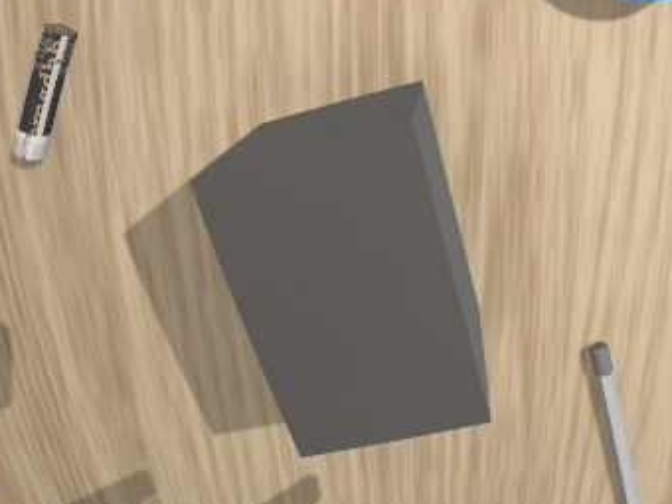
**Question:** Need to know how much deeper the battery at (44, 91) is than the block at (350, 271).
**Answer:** 5.8 cm

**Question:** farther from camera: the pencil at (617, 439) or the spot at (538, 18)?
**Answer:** the pencil at (617, 439)

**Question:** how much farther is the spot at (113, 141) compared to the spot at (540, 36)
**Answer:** 3.7 cm

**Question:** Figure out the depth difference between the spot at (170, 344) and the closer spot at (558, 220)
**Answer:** 4.4 cm

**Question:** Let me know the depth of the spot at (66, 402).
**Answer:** 30.4 cm

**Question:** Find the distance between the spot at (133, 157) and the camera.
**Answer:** 25.4 cm

